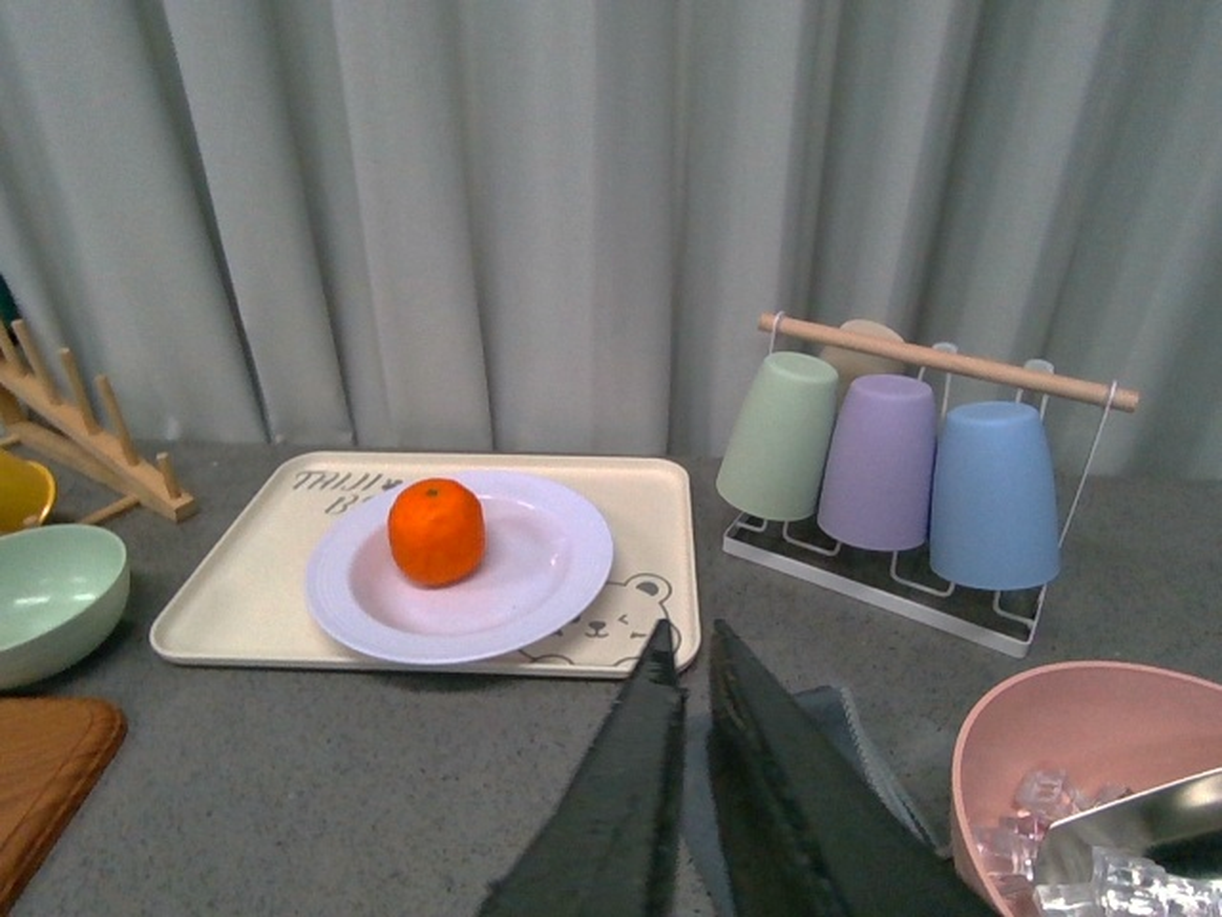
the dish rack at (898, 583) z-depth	22 inches
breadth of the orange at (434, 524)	3 inches
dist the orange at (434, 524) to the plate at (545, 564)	4 inches
